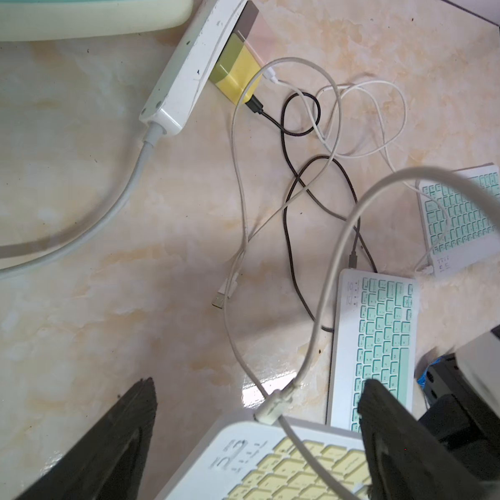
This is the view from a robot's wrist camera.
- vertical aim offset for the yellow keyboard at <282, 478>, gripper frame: down: 9.4 cm
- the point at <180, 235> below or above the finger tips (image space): above
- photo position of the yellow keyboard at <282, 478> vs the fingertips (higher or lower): lower
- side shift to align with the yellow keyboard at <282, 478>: right: 1.6 cm
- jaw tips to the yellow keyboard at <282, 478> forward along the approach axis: 2.1 cm
